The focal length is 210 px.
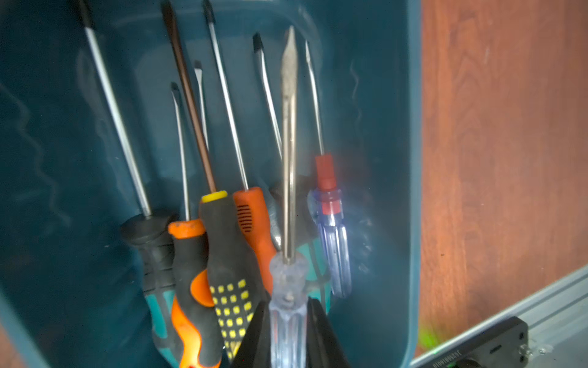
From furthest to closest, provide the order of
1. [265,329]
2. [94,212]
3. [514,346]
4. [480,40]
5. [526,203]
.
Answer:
[514,346]
[526,203]
[480,40]
[94,212]
[265,329]

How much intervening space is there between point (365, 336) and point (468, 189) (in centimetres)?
14.7

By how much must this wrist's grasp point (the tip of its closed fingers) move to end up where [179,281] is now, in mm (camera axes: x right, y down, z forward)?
(-59, -3, 14)

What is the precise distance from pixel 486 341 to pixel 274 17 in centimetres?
34.3

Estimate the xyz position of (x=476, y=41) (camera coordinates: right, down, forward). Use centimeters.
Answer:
(13.8, -10.0, 15.2)

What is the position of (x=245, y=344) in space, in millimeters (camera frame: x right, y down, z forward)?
(-15, 48, 66)

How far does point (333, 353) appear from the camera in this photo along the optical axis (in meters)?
0.06

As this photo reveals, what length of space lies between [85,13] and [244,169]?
100 mm

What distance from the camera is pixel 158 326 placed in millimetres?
112

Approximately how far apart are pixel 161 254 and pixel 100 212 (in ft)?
0.12

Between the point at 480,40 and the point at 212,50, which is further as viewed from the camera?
the point at 480,40

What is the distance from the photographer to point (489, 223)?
0.635 feet

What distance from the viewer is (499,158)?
179mm

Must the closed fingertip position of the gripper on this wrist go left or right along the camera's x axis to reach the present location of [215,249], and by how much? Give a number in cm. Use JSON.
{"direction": "left", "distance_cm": 3.9}

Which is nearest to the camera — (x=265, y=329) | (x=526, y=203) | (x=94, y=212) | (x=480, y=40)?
(x=265, y=329)

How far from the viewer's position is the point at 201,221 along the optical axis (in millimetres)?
111

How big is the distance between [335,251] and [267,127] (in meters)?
0.10

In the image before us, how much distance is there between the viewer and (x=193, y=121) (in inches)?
4.58

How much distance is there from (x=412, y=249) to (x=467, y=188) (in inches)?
4.44

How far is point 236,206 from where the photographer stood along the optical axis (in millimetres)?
116

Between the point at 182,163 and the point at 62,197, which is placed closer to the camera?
the point at 62,197

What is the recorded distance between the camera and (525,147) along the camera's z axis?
182 millimetres

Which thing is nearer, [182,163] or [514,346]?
[182,163]

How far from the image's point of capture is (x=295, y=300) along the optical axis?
0.240 ft

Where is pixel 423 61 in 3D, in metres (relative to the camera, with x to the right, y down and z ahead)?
(0.096, -0.084, 0.148)

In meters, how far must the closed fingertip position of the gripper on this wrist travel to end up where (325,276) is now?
0.06

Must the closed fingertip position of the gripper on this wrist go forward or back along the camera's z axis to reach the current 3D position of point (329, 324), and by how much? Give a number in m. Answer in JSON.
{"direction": "back", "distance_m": 0.020}
